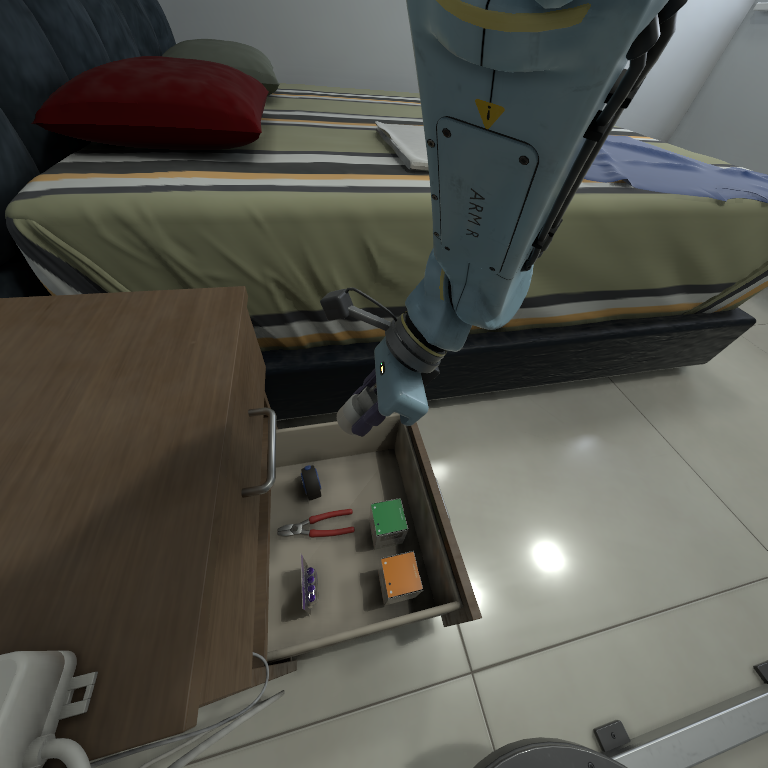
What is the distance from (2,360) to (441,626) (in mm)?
854

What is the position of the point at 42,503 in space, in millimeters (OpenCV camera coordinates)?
(-267, 94, 239)

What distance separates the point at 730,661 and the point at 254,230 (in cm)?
135.8

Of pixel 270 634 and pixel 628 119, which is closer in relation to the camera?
pixel 270 634

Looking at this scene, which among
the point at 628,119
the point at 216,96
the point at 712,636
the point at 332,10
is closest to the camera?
the point at 216,96

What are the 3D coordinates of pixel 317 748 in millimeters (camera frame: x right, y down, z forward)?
(-120, 658, 551)

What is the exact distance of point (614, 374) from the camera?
114.7cm

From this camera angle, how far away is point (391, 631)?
666 mm

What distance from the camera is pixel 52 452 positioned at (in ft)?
0.872

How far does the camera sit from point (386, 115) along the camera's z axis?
1.212 metres

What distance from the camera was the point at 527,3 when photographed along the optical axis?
2.88 inches

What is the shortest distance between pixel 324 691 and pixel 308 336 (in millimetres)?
754

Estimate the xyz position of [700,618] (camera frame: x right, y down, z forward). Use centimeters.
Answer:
(75.0, 55.6, 72.3)

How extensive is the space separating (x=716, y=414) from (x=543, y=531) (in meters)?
0.930

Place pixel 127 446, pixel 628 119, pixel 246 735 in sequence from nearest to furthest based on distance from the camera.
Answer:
1. pixel 127 446
2. pixel 246 735
3. pixel 628 119

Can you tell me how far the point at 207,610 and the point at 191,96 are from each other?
0.883 metres

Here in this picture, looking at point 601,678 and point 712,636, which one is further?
point 712,636

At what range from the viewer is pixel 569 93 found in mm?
92

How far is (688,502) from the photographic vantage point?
911 mm

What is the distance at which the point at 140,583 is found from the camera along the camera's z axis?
210mm

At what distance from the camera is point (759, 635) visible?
27.91 inches

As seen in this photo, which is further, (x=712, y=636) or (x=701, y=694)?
(x=712, y=636)

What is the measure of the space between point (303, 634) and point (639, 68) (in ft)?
2.609
